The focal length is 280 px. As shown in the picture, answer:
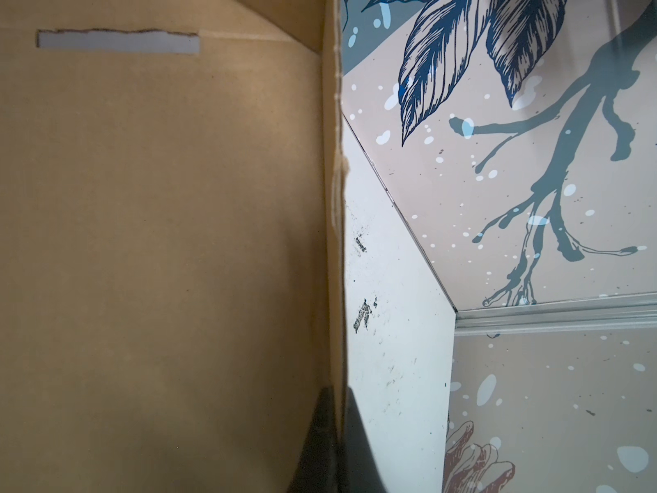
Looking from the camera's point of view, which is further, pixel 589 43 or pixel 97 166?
pixel 589 43

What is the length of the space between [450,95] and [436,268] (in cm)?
33.8

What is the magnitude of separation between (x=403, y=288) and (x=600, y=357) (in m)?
0.368

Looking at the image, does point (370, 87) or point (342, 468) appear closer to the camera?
point (342, 468)

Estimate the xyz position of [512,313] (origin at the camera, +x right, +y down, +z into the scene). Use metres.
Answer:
(0.404, 0.137, 0.597)

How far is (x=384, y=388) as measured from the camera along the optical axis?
0.368 metres

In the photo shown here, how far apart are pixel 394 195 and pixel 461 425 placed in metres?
0.438

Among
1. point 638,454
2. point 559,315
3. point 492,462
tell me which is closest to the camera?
point 638,454

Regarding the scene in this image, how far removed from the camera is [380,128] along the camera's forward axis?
47.2 centimetres

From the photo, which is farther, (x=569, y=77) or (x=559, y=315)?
(x=559, y=315)

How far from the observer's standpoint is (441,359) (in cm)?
51.4

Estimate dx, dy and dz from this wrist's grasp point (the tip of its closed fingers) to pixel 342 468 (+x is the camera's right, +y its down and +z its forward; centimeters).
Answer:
(0.1, -0.2, -3.2)

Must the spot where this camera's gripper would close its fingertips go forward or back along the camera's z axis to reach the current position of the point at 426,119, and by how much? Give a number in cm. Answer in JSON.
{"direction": "forward", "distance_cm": 34.5}

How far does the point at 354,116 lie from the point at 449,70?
15.5cm

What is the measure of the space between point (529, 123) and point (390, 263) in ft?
0.915

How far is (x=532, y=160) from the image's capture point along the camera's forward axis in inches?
16.48

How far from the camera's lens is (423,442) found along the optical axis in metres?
0.411

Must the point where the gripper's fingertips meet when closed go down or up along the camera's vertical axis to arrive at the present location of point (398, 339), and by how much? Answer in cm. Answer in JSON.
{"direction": "down", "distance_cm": 8.3}

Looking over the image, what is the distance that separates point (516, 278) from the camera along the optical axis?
556mm

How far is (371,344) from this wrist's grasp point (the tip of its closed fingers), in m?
0.286

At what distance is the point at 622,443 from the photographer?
1.274ft

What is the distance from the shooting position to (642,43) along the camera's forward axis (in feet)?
0.989

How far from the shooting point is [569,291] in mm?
526

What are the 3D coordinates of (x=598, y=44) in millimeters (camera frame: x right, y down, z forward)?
(322, -226, 316)

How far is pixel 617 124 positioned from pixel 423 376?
16.94 inches

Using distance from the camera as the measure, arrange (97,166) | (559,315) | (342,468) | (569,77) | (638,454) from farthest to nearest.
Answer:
1. (559,315)
2. (638,454)
3. (569,77)
4. (97,166)
5. (342,468)

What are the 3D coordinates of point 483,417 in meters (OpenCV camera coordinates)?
(0.294, 0.303, 0.520)
